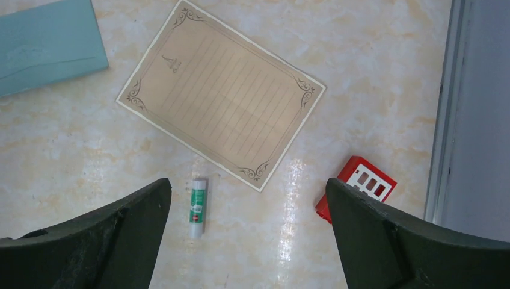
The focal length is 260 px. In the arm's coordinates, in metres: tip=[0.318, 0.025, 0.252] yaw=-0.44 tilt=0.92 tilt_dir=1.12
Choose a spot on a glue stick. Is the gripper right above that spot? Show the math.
Glue stick: pixel (199, 189)
Going straight down, the gripper lands at: (248, 168)
Gap right in the picture ≈ -0.069 m
Gap up in the picture ≈ -0.030 m
Picture right, in the arm's axes = (cos(yaw), sin(yaw)) = (cos(-0.44), sin(-0.44)) = (0.905, -0.426)
Picture up, in the arm's axes = (-sin(yaw), cos(yaw)) = (0.426, 0.905)
Move = gap right * picture right + gap up * picture up = -0.069 * (0.905, -0.426) + (-0.030) * (0.426, 0.905) = (-0.075, 0.002) m
Goal = tip + move = (0.318, 0.025) + (-0.075, 0.002) = (0.243, 0.027) m
Distance to move = sqrt((-0.075)^2 + 0.002^2) = 0.075 m
Lined up (within 0.02 m)? 0.075 >= 0.02, so no
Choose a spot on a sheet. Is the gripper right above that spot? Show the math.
Sheet: pixel (211, 87)
Going straight down, the gripper lands at: (248, 168)
Gap right in the picture ≈ -0.055 m
Gap up in the picture ≈ 0.119 m
Picture right, in the arm's axes = (cos(yaw), sin(yaw)) = (cos(-0.44), sin(-0.44)) = (0.905, -0.426)
Picture up, in the arm's axes = (-sin(yaw), cos(yaw)) = (0.426, 0.905)
Move = gap right * picture right + gap up * picture up = -0.055 * (0.905, -0.426) + 0.119 * (0.426, 0.905) = (0.001, 0.131) m
Goal = tip + move = (0.318, 0.025) + (0.001, 0.131) = (0.319, 0.156) m
Distance to move = sqrt(0.001^2 + 0.131^2) = 0.131 m
Lined up (within 0.02 m)? 0.131 >= 0.02, so no
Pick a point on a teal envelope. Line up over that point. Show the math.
Teal envelope: pixel (52, 49)
Going straight down, the gripper lands at: (248, 168)
Gap right in the picture ≈ -0.292 m
Gap up in the picture ≈ 0.173 m
Picture right, in the arm's axes = (cos(yaw), sin(yaw)) = (cos(-0.44), sin(-0.44)) = (0.905, -0.426)
Picture up, in the arm's axes = (-sin(yaw), cos(yaw)) = (0.426, 0.905)
Move = gap right * picture right + gap up * picture up = -0.292 * (0.905, -0.426) + 0.173 * (0.426, 0.905) = (-0.191, 0.281) m
Goal = tip + move = (0.318, 0.025) + (-0.191, 0.281) = (0.127, 0.306) m
Distance to move = sqrt((-0.191)^2 + 0.281^2) = 0.340 m
Lined up to begin with (within 0.02 m)? 0.340 >= 0.02, so no
